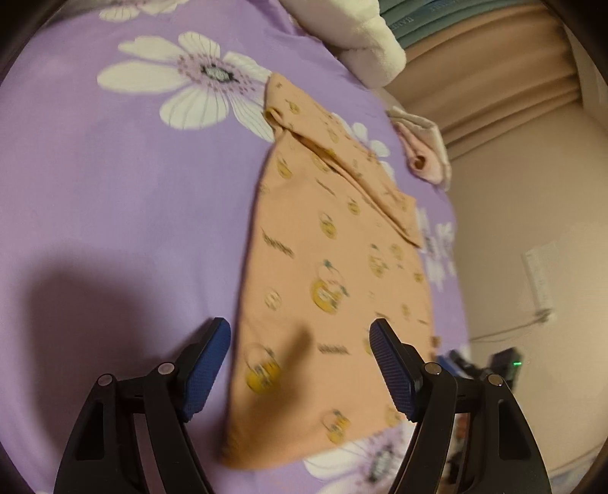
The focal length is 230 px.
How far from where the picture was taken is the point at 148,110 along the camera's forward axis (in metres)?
0.117

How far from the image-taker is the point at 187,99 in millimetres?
148

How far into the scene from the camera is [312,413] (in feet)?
0.410

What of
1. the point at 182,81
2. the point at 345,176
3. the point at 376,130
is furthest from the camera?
the point at 376,130

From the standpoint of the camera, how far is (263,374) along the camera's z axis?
114 millimetres

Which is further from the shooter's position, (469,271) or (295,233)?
(469,271)

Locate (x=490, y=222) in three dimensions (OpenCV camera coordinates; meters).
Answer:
(1.119, -0.228, 1.054)

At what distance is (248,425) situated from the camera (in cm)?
9.5

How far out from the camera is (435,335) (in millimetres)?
367

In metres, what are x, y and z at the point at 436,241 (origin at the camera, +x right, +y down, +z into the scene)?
(0.434, -0.061, 0.674)

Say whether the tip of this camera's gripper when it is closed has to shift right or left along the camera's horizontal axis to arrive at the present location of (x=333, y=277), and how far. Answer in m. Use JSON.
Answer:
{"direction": "right", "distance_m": 0.026}

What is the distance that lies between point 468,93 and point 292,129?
154.2 cm

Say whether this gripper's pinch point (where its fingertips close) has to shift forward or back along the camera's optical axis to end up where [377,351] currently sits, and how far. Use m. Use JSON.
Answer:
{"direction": "back", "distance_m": 0.028}

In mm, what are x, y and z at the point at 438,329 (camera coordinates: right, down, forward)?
(269, 137, 396)

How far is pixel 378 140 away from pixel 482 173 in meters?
1.246

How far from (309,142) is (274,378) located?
0.244 metres

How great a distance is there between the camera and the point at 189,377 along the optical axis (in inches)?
2.67

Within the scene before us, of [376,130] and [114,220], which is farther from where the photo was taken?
[376,130]

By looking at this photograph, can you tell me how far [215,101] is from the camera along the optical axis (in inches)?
6.84

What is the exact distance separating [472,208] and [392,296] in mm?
1372

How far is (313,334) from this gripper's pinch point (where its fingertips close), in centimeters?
3.0

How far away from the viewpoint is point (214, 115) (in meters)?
0.166

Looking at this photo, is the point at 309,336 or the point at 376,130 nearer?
the point at 309,336

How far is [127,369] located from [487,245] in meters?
1.497

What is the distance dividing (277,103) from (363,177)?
17.6cm

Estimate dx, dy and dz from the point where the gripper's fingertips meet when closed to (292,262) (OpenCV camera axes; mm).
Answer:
(-7, -33, 34)

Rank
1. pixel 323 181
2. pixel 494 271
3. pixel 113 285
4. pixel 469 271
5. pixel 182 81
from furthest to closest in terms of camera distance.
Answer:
pixel 469 271
pixel 494 271
pixel 323 181
pixel 182 81
pixel 113 285
